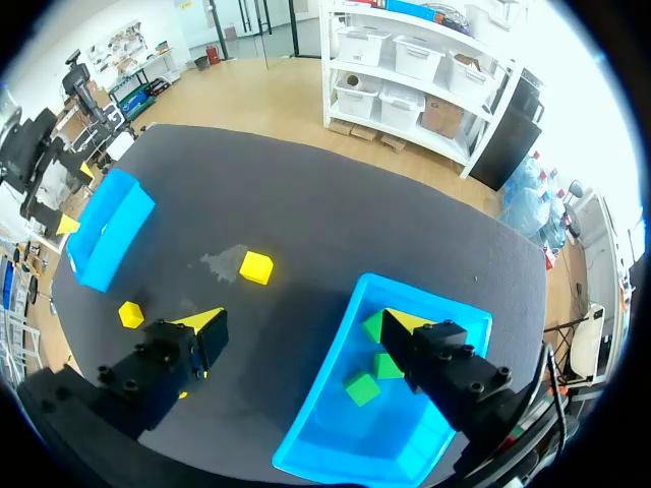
(1) Tell me which of point (352, 278) and point (373, 211) sits nearer to the lens.
a: point (352, 278)
b: point (373, 211)
Solution: a
(2) What's the straight distance from point (187, 78) over to point (470, 197)?
a: 155.4 centimetres
b: 259.1 centimetres
c: 432.1 centimetres
d: 93.2 centimetres
Solution: c
(3) the depth at point (470, 197)?
a: 49.1 centimetres
b: 171.5 centimetres
c: 113.0 centimetres
d: 74.5 centimetres
Solution: c
(4) From where the camera sits, does point (187, 78) lie nearer than point (411, 88)?
a: Yes
b: No
Solution: b
(5) I want to know how far point (442, 170) is from the camera.
a: 56.9 centimetres
b: 123.6 centimetres
c: 12.1 centimetres
d: 26.2 centimetres
Solution: b
